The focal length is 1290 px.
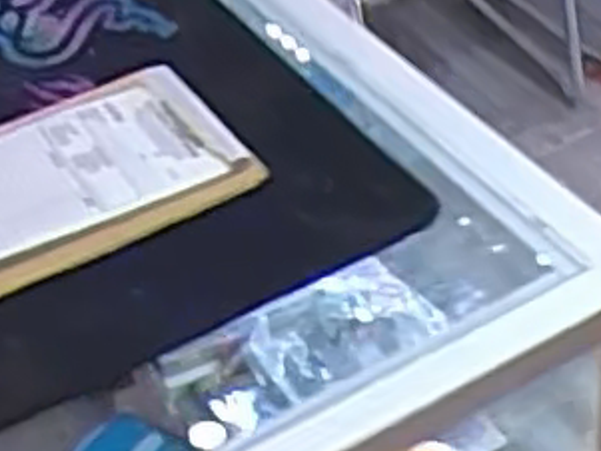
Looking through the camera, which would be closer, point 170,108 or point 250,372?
point 170,108

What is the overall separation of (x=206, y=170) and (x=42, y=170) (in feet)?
0.274

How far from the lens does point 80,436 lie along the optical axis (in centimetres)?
83.4

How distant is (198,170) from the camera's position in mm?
669

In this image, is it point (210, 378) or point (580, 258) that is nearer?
point (580, 258)

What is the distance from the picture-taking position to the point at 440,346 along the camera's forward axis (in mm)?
573

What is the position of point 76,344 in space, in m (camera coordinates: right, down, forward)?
(-0.098, 0.053, 0.580)

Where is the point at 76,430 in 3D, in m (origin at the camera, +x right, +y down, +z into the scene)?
(-0.141, 0.130, 0.832)

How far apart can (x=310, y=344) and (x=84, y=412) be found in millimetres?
148

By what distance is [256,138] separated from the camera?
72.4 cm

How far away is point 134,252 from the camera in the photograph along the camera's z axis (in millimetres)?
634

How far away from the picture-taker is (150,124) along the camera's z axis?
70.1cm

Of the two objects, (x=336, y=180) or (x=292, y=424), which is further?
(x=336, y=180)

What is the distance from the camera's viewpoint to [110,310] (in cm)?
59.6

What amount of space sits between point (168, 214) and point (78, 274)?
57 mm

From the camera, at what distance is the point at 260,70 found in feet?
2.465

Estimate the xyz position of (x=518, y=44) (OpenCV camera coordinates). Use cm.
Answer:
(43.1, -35.9, 254.4)

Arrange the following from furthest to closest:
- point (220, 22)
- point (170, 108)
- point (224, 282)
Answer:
point (220, 22) > point (170, 108) > point (224, 282)

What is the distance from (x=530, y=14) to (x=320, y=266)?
81.57 inches

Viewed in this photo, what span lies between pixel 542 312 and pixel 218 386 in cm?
29.5

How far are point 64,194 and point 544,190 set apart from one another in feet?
0.787

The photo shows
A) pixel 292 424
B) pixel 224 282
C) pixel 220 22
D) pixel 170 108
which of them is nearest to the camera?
pixel 292 424

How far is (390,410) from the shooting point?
0.545m
